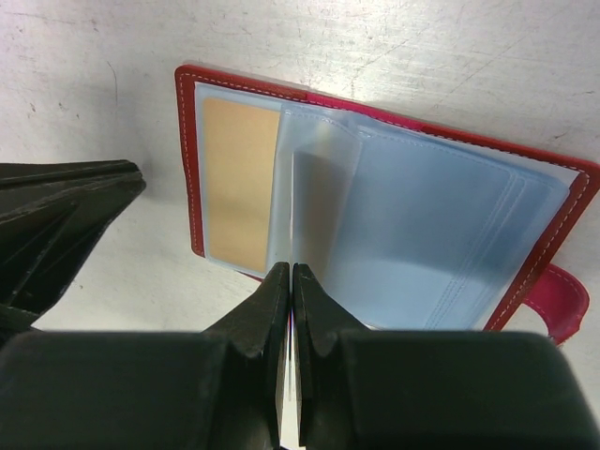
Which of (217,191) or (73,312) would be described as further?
(73,312)

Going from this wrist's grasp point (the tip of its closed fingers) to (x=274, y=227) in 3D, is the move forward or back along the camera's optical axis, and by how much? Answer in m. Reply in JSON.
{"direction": "forward", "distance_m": 0.025}

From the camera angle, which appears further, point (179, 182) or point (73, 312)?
point (73, 312)

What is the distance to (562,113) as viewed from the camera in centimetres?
11.1

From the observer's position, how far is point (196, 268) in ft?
0.743

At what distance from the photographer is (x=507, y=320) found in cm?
15.5

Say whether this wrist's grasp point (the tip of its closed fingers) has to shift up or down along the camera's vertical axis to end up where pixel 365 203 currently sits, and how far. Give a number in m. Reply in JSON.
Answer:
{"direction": "up", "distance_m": 0.027}

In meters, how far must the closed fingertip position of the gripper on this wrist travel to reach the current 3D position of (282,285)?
0.031

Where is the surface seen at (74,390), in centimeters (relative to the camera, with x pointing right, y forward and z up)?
(-1.8, 3.0, -1.4)

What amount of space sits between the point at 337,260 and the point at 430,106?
7.7cm

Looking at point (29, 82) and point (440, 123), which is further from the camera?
point (29, 82)

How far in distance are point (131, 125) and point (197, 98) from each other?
0.046 m

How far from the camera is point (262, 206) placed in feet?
0.561

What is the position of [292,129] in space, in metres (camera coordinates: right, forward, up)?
(-0.002, 0.144, 0.037)

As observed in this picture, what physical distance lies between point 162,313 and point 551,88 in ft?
0.862

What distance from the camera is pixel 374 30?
0.390 feet

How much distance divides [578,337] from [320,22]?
0.525 feet

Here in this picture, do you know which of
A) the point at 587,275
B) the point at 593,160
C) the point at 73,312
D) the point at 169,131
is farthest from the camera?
the point at 73,312

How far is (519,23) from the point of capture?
0.341ft

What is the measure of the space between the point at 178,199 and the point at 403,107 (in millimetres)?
126

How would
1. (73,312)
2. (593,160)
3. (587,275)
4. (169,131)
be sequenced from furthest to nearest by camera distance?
(73,312) → (169,131) → (587,275) → (593,160)

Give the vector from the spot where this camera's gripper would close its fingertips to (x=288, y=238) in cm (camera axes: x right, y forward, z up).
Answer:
(-0.2, 2.4, 1.2)

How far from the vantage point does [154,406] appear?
2.9 cm

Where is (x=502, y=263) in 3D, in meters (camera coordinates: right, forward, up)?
(0.078, 0.140, -0.015)

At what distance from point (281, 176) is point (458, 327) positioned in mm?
104

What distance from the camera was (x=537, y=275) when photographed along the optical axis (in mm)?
138

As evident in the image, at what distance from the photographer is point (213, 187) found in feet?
0.586
